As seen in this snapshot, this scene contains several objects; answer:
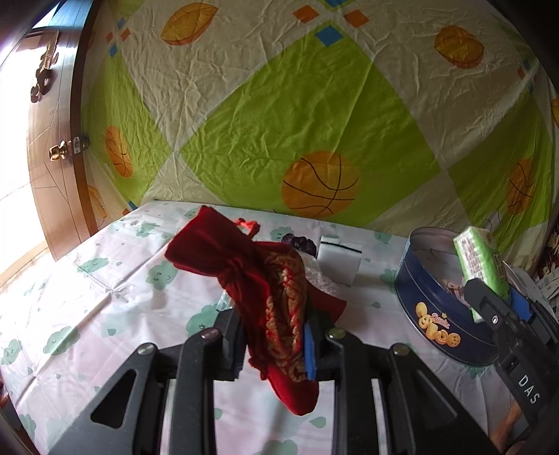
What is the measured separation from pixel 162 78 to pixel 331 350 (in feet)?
1.774

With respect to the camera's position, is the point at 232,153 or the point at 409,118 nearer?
the point at 409,118

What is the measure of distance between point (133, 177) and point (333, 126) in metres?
0.543

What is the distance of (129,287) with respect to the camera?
244mm

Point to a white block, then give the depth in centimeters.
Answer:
(339, 263), 27.1 centimeters

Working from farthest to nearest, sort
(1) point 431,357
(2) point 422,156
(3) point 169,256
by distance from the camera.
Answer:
(2) point 422,156, (1) point 431,357, (3) point 169,256

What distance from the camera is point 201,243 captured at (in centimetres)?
9.4

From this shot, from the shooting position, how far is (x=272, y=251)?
0.351 ft

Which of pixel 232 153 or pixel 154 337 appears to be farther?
pixel 232 153

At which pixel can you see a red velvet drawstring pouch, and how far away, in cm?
(252, 280), 9.6 cm

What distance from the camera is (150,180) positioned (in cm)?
49.3

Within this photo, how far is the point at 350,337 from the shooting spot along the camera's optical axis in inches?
2.88

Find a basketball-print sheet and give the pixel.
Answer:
(314, 105)

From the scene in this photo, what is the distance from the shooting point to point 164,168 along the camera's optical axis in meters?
0.452

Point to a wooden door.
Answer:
(52, 140)

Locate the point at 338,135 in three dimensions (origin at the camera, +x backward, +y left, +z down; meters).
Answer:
(-0.327, -0.113, -0.178)

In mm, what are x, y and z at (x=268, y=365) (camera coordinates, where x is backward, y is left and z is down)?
(-87, 2, 59)

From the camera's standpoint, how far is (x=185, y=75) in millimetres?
318

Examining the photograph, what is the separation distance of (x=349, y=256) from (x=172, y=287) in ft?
0.779

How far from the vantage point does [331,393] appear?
0.498 feet

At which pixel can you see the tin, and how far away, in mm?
[437,315], 179 mm

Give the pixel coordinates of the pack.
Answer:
[482,266]

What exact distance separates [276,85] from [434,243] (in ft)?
1.399
